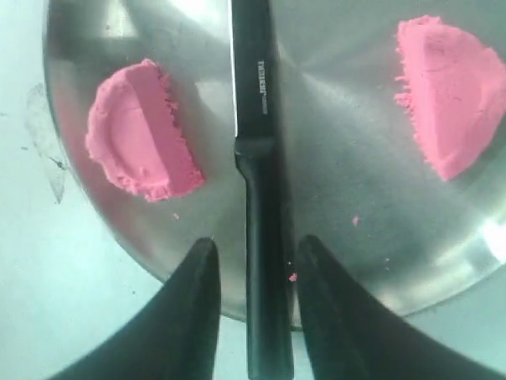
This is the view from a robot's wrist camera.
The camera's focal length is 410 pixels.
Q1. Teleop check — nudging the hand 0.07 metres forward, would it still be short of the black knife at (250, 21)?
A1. Yes.

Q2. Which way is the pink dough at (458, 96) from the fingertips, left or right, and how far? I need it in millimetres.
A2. Right: 83 millimetres.

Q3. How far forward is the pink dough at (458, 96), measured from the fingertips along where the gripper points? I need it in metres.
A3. Approx. 0.065 metres.

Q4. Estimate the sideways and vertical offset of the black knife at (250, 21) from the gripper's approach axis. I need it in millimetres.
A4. Right: 1 millimetre / up: 77 millimetres.

